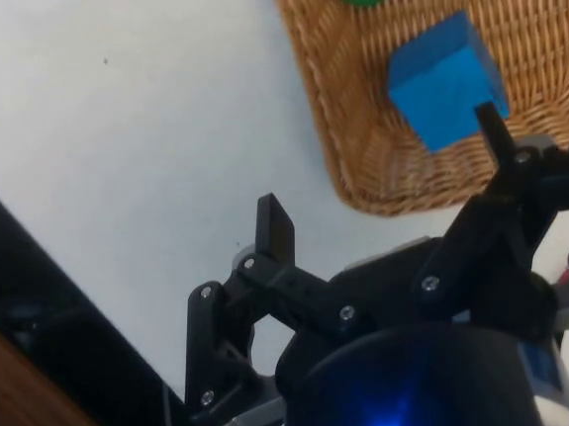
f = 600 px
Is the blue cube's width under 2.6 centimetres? no
